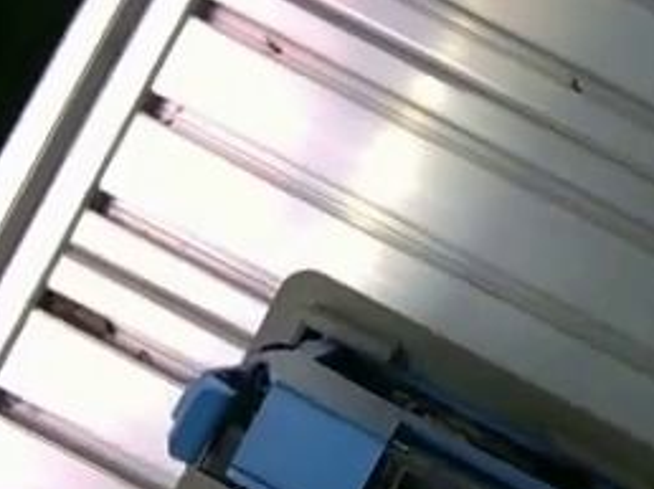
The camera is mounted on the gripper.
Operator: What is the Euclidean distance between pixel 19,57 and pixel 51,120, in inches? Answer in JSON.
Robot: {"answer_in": 36.3}
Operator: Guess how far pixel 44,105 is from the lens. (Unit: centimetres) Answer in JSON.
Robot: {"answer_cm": 38.7}
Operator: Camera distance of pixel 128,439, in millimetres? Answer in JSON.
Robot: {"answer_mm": 379}
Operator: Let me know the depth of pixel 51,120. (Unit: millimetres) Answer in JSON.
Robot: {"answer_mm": 387}
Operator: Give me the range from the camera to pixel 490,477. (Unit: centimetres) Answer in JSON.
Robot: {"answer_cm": 22.9}
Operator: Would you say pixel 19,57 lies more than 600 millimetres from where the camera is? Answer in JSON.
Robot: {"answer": true}
